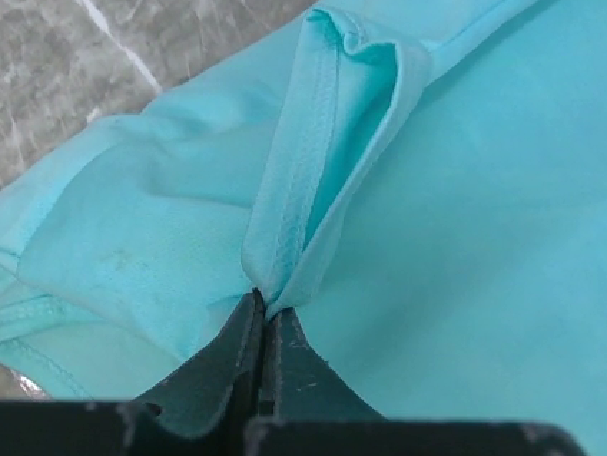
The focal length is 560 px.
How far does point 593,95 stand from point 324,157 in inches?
7.76

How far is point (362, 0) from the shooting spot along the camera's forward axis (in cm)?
27.3

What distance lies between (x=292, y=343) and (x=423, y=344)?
181 mm

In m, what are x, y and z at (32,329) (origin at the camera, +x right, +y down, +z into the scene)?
(-0.123, 0.046, 0.249)

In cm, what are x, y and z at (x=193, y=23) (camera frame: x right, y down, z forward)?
(-5.5, -10.2, 28.2)

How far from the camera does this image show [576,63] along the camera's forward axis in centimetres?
30.0

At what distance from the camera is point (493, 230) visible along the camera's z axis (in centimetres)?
28.4

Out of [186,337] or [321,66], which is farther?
[186,337]

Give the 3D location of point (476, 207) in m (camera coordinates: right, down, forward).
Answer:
(0.087, -0.010, 0.285)

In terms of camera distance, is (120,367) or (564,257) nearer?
(120,367)

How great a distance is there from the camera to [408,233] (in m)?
0.278

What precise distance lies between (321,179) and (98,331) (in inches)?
5.64

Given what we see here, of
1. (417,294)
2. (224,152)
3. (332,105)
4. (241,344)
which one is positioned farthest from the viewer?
(417,294)

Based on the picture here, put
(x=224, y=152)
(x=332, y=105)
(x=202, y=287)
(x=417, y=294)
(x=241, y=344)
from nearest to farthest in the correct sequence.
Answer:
(x=241, y=344), (x=332, y=105), (x=202, y=287), (x=224, y=152), (x=417, y=294)

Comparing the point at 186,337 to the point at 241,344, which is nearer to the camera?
the point at 241,344

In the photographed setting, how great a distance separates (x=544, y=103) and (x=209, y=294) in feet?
0.658

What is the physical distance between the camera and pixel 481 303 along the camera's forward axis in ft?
0.918

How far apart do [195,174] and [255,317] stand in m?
0.133

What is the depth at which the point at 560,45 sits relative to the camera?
0.300 meters

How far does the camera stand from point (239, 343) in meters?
0.106

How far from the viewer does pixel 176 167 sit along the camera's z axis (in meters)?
0.246

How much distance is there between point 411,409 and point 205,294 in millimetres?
120

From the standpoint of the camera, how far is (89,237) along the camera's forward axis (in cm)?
22.9
